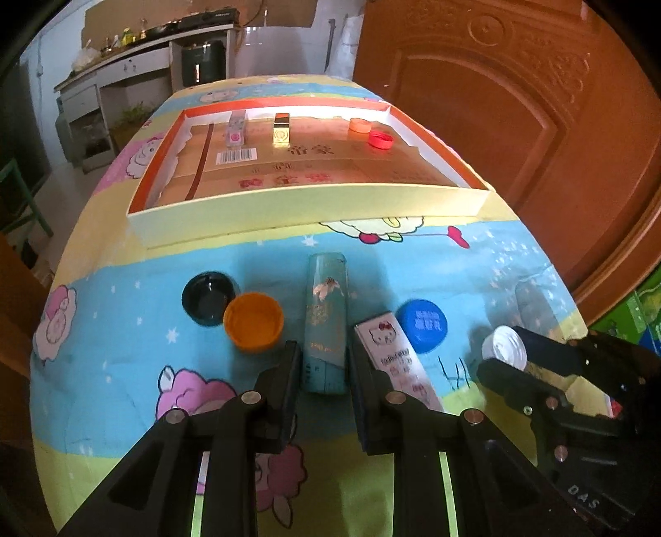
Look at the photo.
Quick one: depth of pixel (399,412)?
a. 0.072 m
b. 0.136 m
a.
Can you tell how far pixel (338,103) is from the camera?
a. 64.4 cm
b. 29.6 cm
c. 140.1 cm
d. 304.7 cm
b.
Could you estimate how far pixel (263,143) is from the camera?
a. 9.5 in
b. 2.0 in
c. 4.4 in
a.
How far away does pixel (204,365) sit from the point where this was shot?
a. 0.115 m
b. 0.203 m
a.
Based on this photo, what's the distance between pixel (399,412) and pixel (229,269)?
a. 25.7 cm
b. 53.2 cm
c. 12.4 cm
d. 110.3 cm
c.
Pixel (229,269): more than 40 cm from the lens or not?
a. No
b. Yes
a.
